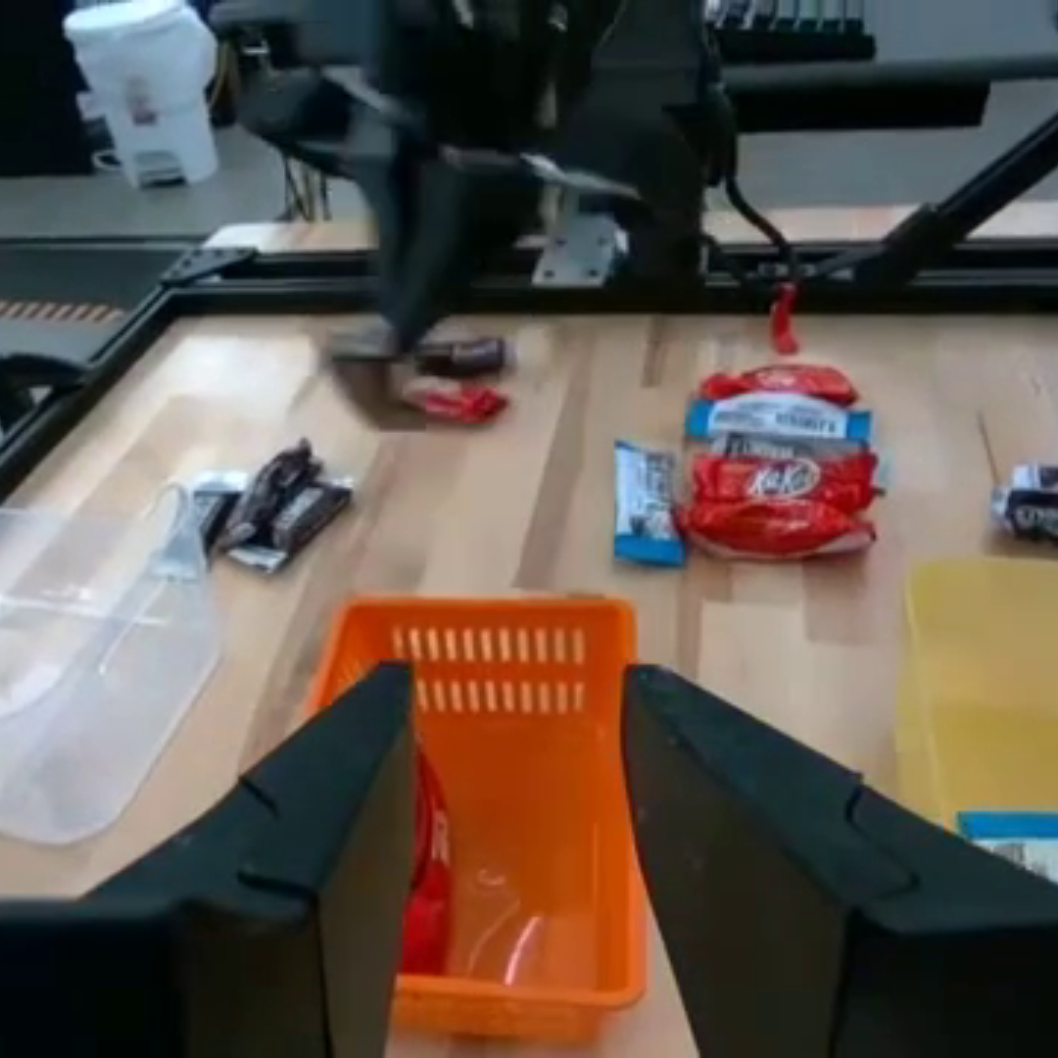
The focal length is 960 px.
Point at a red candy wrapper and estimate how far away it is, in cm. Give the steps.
Position in the image: (736, 480)
Edge pixels: (692, 483), (871, 483)
Size in the image = 871 − 692 = 179 px
True size ≈ 8.3 cm
Distance from the camera = focal length × true size / size in the image = 960 × 8.3 / 179 = 44.5 cm
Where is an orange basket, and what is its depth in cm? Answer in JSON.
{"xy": [521, 659], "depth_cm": 37.2}
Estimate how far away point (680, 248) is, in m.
0.637
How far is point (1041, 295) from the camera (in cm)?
58.6
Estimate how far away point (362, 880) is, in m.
0.070
